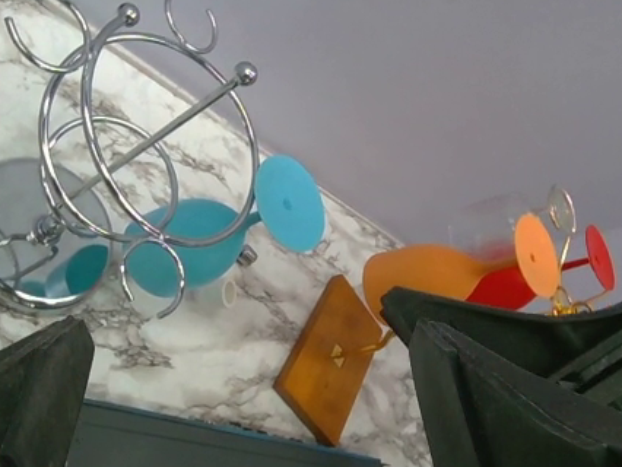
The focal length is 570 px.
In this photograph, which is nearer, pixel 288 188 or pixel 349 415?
pixel 288 188

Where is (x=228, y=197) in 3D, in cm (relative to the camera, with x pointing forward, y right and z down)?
(73.0, -10.6, -4.5)

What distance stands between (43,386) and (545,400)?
9.8 cm

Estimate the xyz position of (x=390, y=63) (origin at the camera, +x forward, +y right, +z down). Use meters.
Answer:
(0.677, 0.091, -0.196)

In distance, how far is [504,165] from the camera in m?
0.831

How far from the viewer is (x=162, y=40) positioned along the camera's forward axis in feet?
1.270

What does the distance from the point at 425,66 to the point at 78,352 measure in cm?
61.4

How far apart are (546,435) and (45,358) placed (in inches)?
3.89

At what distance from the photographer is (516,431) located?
0.299ft

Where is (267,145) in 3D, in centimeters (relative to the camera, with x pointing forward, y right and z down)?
(81.8, -6.2, -12.5)

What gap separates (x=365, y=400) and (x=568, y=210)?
1.305ft

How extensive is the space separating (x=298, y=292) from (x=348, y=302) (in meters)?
0.087

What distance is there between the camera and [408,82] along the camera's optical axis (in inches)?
27.70

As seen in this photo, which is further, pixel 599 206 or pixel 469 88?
pixel 599 206

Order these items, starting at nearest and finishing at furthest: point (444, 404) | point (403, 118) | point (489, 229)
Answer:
point (444, 404) → point (489, 229) → point (403, 118)

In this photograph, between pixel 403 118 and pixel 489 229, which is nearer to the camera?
pixel 489 229

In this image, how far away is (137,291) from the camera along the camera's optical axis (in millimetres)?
564

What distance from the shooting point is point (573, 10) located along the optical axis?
60.3 cm

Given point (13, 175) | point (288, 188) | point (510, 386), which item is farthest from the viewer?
point (13, 175)

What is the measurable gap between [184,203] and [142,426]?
8.11 inches

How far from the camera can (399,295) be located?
300 millimetres

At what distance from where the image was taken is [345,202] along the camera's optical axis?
927 mm

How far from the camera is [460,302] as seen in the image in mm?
295
